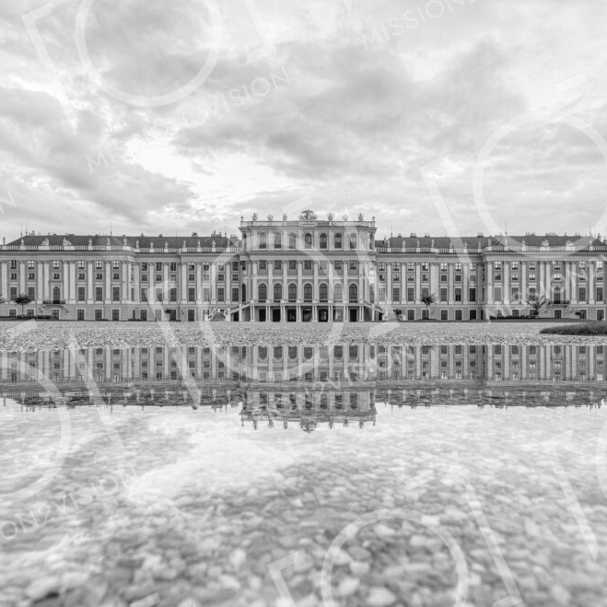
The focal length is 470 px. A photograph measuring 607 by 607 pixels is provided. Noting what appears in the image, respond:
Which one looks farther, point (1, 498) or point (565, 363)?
point (565, 363)

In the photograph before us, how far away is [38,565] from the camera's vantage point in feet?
8.00

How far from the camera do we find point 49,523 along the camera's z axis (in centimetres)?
290

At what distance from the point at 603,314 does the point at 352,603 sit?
8817cm

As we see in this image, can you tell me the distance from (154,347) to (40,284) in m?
71.6

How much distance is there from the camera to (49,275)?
76410mm

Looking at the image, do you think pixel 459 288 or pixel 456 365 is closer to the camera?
pixel 456 365

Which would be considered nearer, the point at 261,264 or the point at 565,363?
the point at 565,363

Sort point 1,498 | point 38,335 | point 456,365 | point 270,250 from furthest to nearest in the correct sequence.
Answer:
point 270,250 → point 38,335 → point 456,365 → point 1,498

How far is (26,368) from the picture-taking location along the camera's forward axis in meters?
10.1

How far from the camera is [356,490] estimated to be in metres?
3.37

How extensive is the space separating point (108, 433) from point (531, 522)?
13.4ft

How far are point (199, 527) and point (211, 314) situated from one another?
231ft

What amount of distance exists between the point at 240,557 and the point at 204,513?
2.04 ft

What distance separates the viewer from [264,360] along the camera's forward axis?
1209 cm

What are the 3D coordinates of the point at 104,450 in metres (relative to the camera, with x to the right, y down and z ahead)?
(-1.87, 1.39, 4.37)

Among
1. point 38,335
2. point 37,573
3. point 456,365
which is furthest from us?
point 38,335

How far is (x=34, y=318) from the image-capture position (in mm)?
68485

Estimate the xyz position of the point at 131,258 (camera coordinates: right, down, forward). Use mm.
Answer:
(-28056, -7305, 76664)

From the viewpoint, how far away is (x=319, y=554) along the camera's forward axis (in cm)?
254

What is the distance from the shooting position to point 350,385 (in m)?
7.95

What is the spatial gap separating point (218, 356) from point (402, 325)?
3098 centimetres

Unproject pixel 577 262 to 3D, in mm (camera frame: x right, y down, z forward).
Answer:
(44919, -6617, 76767)
